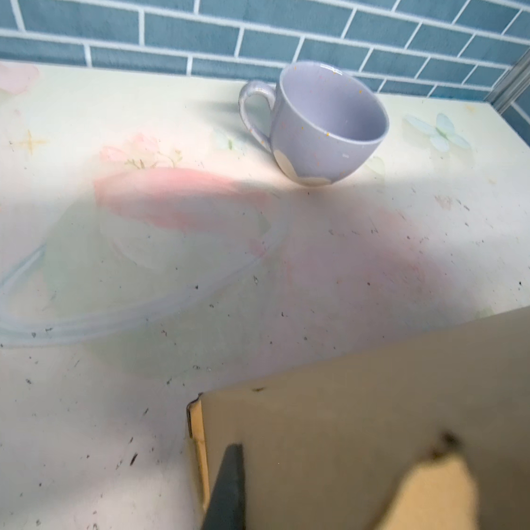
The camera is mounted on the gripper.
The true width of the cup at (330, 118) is 12.7 centimetres.
